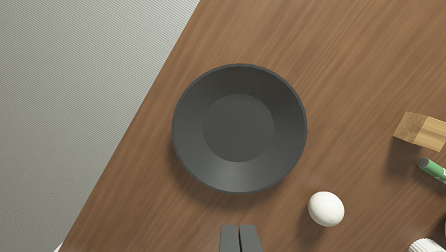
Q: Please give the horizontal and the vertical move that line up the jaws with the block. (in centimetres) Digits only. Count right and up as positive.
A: [20.1, 3.0]
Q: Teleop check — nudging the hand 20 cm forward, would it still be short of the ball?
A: No
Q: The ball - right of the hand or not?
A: Yes
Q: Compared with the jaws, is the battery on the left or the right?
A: right
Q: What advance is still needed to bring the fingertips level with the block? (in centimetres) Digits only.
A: 11.3
